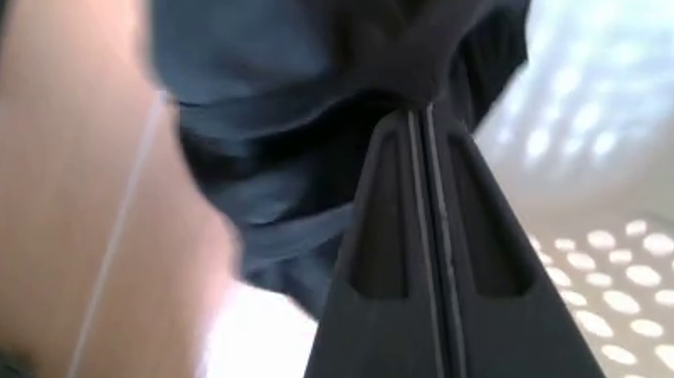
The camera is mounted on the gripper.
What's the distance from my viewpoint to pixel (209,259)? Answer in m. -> Depth: 0.561 m.
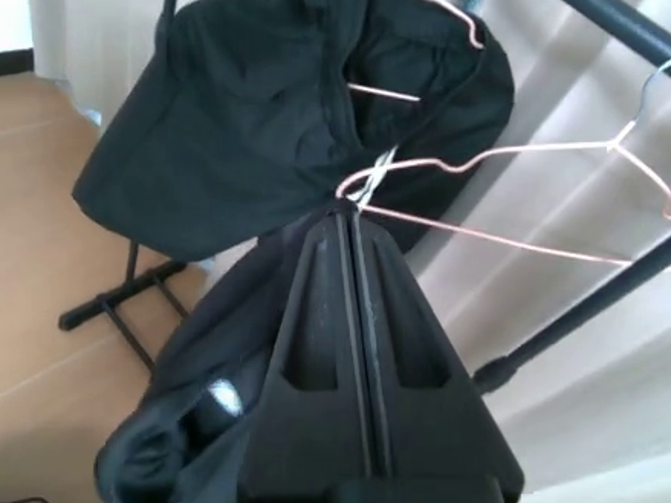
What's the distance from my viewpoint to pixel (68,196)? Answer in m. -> Depth: 1.535 m.
